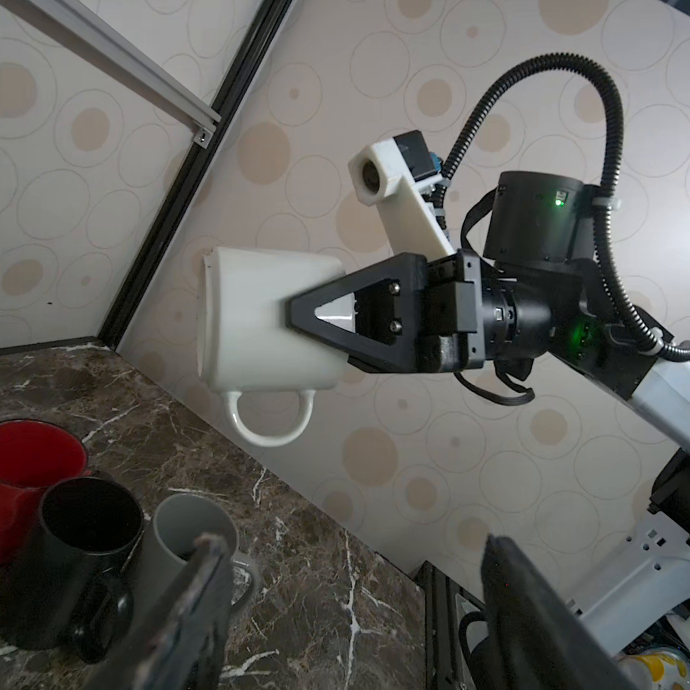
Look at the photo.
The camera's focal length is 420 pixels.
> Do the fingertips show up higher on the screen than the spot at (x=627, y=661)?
yes
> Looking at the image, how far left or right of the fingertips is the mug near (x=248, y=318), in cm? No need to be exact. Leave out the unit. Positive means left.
5
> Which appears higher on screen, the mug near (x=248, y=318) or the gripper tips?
the mug near (x=248, y=318)
